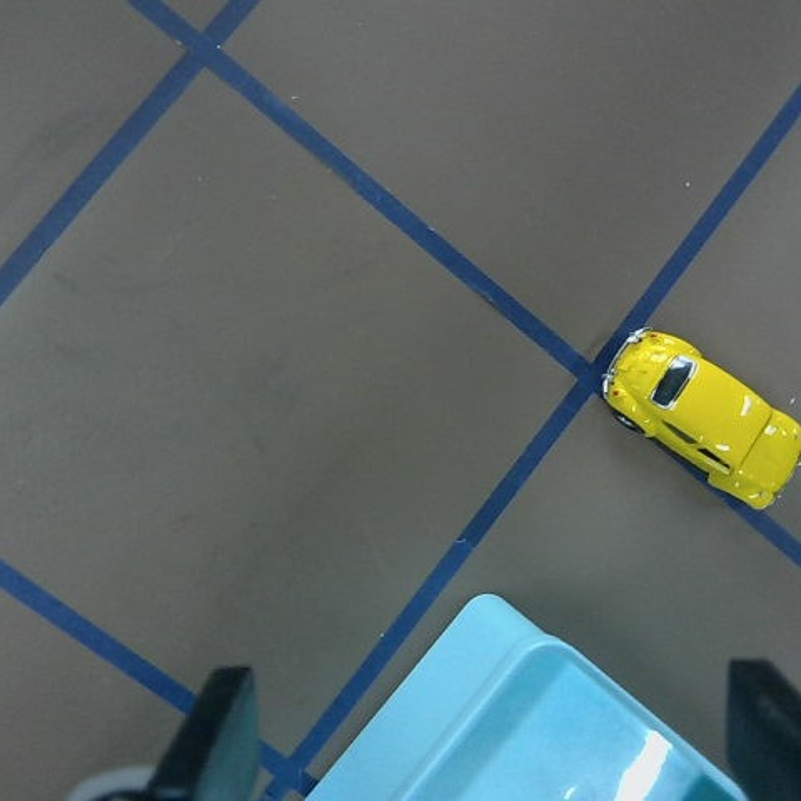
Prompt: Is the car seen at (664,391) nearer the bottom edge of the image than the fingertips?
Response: no

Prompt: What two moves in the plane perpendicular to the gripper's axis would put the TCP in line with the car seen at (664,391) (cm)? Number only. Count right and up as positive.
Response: [9.6, 4.0]

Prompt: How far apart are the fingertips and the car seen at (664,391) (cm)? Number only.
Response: 22.8

